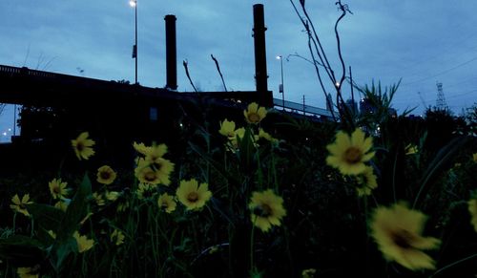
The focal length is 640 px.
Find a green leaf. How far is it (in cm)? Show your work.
Pixel: (71, 224)
Opposite edges: (54, 268), (87, 174)
Apparent size = √((87 − 54)² + (268 − 174)²) = 100 px
Physical size ≈ 12.0 cm
Distance from the camera = focal length × physical size / apparent size = 640 × 12.0 / 100 = 76.8 cm
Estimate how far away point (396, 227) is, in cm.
73.1
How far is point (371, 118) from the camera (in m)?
0.844
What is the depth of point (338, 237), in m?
0.775
